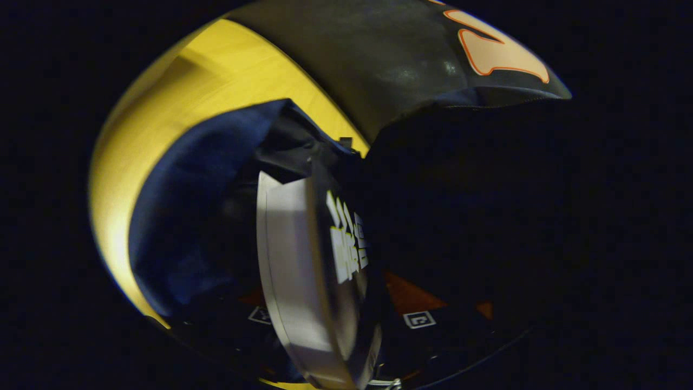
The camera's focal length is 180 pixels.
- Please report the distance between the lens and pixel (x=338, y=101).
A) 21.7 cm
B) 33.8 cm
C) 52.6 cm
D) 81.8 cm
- B)
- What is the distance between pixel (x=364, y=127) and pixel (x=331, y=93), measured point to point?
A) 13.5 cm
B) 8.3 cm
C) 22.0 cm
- A)
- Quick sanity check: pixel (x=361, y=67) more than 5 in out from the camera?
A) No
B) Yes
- B)
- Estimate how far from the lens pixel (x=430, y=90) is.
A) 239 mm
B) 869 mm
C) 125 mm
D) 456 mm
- A)
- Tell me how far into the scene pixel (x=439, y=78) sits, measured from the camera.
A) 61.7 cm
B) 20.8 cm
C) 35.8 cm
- B)
